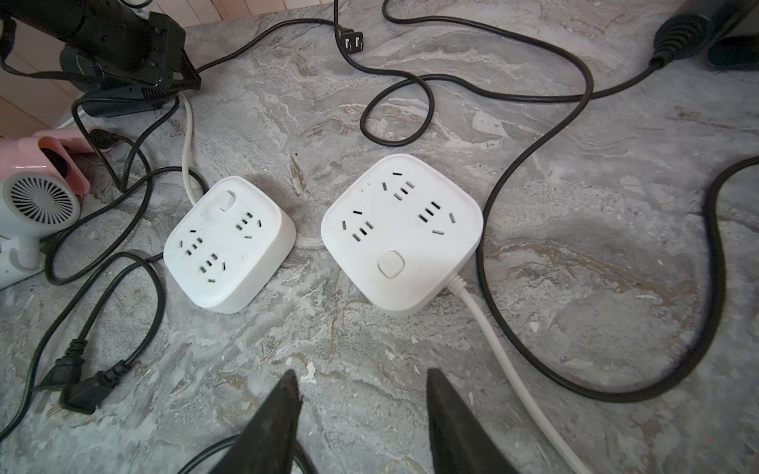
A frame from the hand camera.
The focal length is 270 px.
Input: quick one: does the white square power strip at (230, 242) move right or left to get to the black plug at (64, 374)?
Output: Left
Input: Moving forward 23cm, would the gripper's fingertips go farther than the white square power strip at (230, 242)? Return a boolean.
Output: True
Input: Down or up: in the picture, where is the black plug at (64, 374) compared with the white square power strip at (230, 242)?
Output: Down
